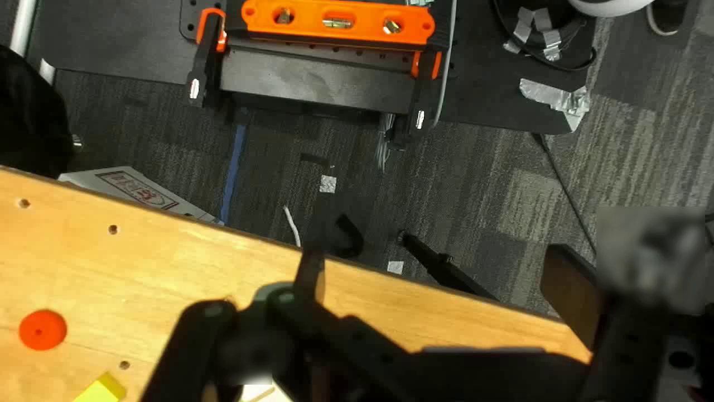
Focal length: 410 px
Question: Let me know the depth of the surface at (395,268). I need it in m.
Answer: around 1.404 metres

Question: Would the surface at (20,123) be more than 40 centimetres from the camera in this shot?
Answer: yes

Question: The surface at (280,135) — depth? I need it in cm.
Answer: around 130.8 centimetres

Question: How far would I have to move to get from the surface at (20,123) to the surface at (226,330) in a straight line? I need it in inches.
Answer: around 52.5 inches

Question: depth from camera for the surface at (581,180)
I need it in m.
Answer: around 1.386 metres

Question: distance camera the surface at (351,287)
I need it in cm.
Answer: around 40.4 centimetres

